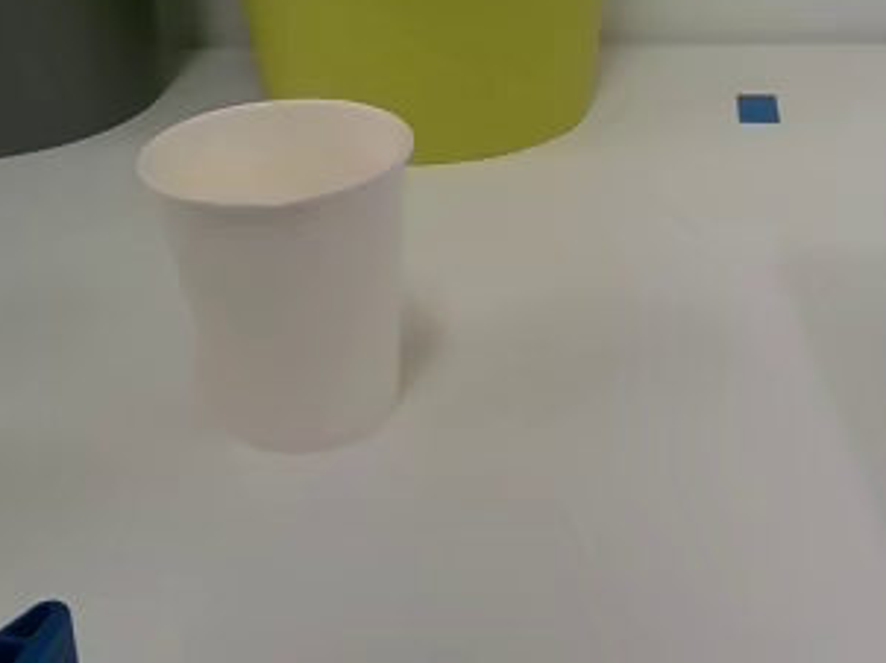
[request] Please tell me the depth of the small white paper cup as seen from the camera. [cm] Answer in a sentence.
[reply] The depth is 28.8 cm.
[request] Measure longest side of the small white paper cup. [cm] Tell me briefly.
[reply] About 10.0 cm, I think.
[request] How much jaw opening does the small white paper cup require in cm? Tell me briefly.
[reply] About 6.0 cm, judging by the image.
